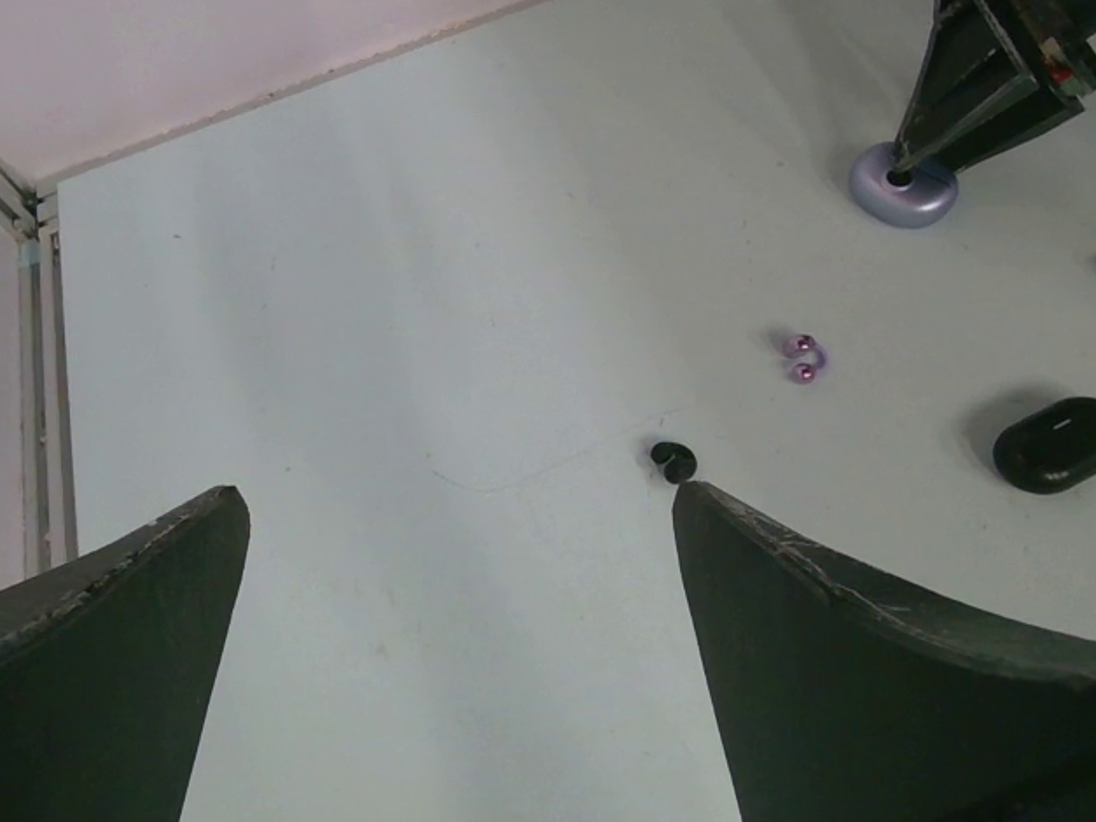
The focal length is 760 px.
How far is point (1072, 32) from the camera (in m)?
0.39
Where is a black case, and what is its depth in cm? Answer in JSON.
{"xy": [1061, 445], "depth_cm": 37.8}
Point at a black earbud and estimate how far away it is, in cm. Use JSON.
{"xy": [672, 459], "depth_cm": 42.5}
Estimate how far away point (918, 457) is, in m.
0.41
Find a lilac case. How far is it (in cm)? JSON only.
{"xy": [904, 182], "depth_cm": 47.1}
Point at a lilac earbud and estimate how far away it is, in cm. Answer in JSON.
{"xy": [803, 357], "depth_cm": 44.6}
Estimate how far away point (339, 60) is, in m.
0.65
